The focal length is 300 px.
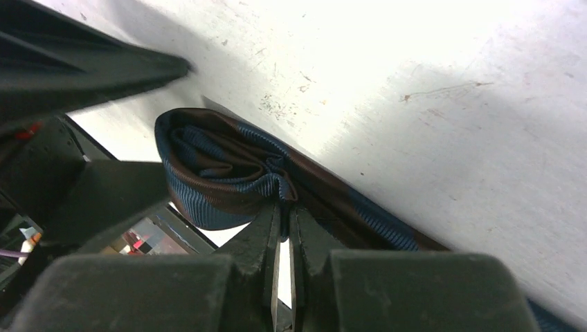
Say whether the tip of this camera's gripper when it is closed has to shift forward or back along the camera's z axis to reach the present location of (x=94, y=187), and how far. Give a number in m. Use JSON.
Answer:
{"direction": "forward", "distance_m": 0.031}

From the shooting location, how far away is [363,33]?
7.9cm

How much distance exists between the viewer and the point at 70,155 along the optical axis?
18.1 cm

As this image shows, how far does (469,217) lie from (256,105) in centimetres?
8.9

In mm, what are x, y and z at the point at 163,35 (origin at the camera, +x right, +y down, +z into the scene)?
(-58, -60, 137)

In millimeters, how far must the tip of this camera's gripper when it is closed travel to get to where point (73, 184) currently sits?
135

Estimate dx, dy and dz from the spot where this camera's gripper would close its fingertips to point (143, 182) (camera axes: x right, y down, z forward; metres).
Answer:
(-0.088, -0.008, 0.034)

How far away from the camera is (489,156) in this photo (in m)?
0.079

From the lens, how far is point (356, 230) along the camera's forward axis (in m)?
0.126

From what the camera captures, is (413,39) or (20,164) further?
(20,164)

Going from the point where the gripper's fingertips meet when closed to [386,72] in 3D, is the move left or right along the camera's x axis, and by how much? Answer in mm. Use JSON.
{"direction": "right", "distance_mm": 29}

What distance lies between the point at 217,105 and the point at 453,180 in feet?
0.354

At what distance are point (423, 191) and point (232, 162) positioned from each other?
3.17 inches

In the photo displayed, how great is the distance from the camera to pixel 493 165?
0.080 m

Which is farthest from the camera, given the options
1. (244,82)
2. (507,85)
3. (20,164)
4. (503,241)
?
(20,164)

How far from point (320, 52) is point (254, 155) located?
0.061 metres

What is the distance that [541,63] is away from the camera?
2.37 inches

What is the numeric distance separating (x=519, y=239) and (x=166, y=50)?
0.523 feet

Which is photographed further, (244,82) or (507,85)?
(244,82)

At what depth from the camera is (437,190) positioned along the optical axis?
0.097m

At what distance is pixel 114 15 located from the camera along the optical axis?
152mm

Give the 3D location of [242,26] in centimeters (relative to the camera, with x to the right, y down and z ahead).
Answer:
(-1.7, -4.8, 10.4)

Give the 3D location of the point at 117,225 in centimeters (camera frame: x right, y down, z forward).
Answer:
(-9.7, 3.3, 16.5)

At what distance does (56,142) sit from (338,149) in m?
0.162

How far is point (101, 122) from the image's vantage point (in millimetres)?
305

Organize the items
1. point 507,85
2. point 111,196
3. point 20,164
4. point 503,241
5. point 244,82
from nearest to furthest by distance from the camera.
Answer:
point 507,85
point 503,241
point 244,82
point 20,164
point 111,196

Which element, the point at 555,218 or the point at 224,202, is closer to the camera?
the point at 555,218
